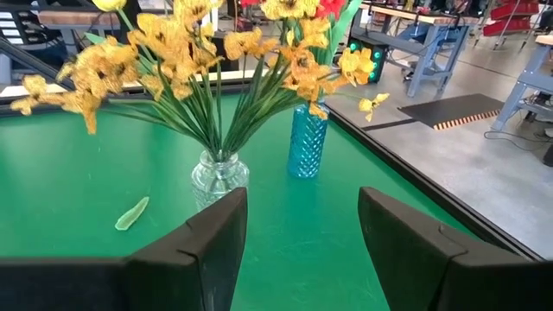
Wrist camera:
Question: Please say whether the loose leaf @ (132, 214) lies to the right of the robot's hand.
[a] Yes [b] No
Answer: [b]

Question: How far does the arm still need to advance before the fingertips are even with the loose leaf @ (132, 214)?
[a] 75 cm [b] 42 cm [c] 24 cm
Answer: [c]

